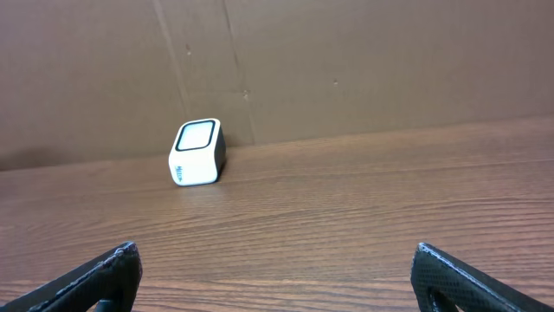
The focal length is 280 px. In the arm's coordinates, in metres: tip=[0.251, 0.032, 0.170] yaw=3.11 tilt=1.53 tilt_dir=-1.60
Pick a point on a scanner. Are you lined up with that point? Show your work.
Scanner: at (197, 152)
Going straight down, the gripper lands: below the image
Error right in the image ≈ -0.169 m
Error up in the image ≈ 0.394 m
Image right, in the arm's axes = (cos(yaw), sin(yaw)) = (cos(3.11), sin(3.11)) = (-1.000, 0.032)
Image up, in the arm's axes = (-sin(yaw), cos(yaw)) = (-0.032, -1.000)
Move = error right * image right + error up * image up = -0.169 * (-1.000, 0.032) + 0.394 * (-0.032, -1.000) = (0.156, -0.399) m
Target = tip + move = (0.251, 0.032) + (0.156, -0.399) = (0.407, -0.367) m
Distance to move = sqrt(0.156^2 + (-0.399)^2) = 0.428 m
Lined up (within 0.02 m)? 0.428 >= 0.02, so no
